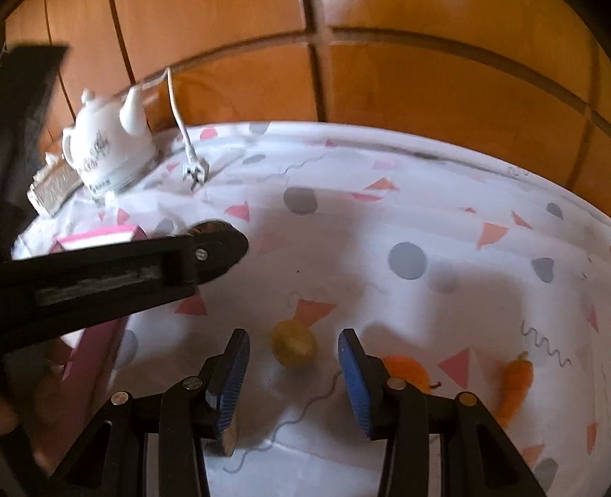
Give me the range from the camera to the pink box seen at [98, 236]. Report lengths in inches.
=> Around 7.7 inches
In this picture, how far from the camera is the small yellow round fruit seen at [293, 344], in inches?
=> Around 4.8 inches
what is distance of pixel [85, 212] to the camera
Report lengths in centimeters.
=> Around 30.2 centimeters
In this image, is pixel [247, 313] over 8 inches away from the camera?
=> No
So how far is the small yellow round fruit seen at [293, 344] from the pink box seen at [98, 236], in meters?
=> Around 0.228 meters
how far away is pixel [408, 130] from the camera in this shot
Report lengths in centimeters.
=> Around 27.8 centimeters
